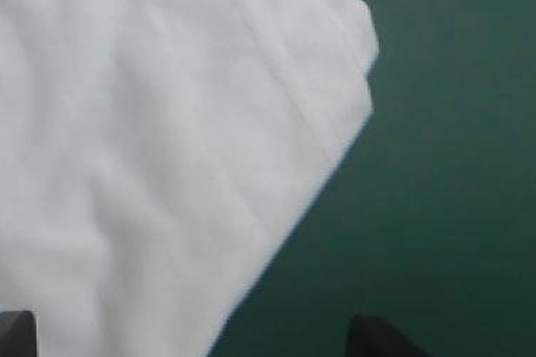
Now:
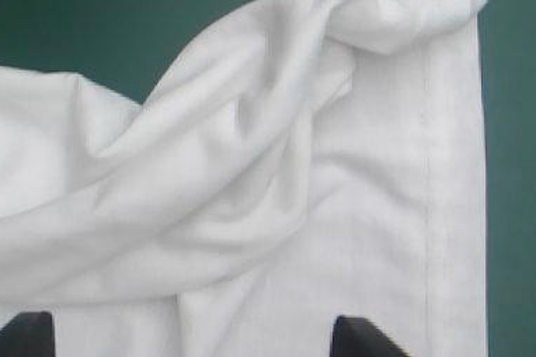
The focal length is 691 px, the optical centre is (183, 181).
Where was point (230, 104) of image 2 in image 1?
out of view
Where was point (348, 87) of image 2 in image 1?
out of view
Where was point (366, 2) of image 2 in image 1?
out of view
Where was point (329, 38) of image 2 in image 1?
out of view
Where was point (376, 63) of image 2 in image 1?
out of view
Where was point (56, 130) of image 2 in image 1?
out of view
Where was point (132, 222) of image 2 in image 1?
out of view
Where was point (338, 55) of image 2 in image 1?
out of view
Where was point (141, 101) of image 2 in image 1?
out of view
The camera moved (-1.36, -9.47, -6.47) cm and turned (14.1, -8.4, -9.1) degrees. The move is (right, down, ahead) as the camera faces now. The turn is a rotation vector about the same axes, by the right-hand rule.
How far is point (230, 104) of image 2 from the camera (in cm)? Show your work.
Same point in image 1: out of view, so can't triangulate
Estimated depth ≈ 25.6 cm
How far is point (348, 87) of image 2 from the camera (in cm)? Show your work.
Same point in image 1: out of view, so can't triangulate
Estimated depth ≈ 27.8 cm
